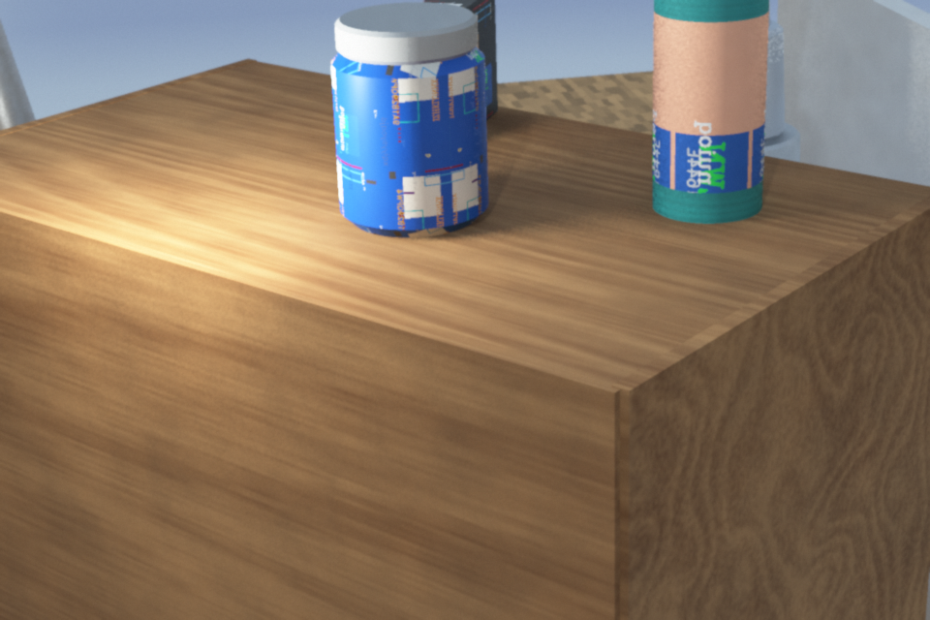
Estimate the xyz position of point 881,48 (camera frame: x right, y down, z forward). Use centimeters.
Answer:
(30.6, -19.2, 128.9)

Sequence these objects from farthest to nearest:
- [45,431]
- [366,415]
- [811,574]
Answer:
[45,431], [811,574], [366,415]

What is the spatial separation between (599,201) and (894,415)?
0.582 ft

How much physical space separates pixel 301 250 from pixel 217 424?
9.0 cm

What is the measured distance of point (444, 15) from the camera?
0.81 m

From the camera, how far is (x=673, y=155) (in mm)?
818

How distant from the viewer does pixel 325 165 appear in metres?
0.93

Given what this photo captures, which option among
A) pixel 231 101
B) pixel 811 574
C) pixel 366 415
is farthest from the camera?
pixel 231 101

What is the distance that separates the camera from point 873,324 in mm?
810

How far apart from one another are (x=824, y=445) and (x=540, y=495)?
0.556 ft

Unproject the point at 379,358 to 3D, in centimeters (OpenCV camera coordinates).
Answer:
(-3.6, 2.0, 73.0)

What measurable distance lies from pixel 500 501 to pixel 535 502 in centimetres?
1.9

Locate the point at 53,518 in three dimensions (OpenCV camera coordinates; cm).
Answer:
(-21.9, 11.1, 93.2)

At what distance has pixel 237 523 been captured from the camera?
32.63 inches

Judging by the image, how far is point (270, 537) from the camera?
81.6 centimetres

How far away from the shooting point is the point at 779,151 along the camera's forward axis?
1129 millimetres

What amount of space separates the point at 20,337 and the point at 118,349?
0.08m

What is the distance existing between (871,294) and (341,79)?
0.26 m

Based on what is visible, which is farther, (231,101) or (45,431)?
(231,101)

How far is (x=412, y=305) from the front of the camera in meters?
0.74

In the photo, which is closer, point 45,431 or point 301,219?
point 301,219

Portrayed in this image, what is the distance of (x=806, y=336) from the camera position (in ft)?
2.49
